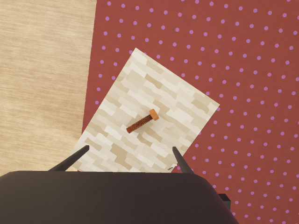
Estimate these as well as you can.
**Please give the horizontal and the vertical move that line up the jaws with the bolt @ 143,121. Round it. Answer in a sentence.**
Adjust 1 cm right and 0 cm up.

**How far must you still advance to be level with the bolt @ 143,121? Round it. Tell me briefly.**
Still 15 cm.

